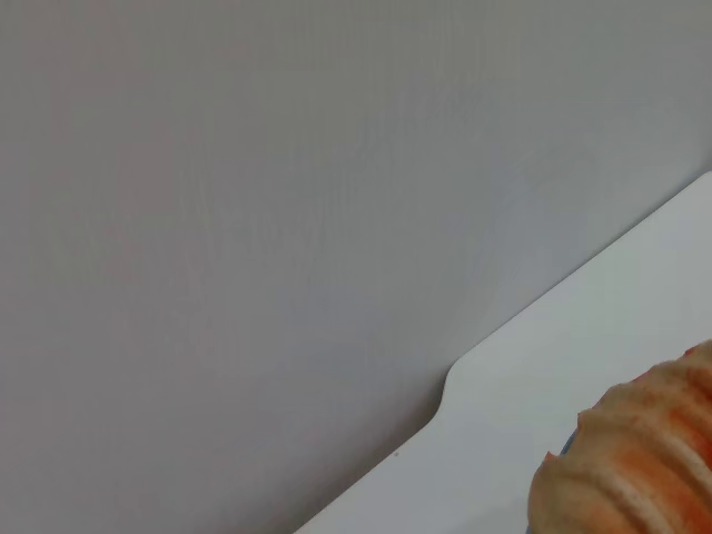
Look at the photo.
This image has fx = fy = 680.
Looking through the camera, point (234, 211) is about 282 mm away.
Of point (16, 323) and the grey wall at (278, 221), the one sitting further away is the grey wall at (278, 221).
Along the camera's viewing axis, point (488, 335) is 486 mm out.
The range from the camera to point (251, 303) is 311 mm.
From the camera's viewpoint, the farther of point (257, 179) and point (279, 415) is point (279, 415).
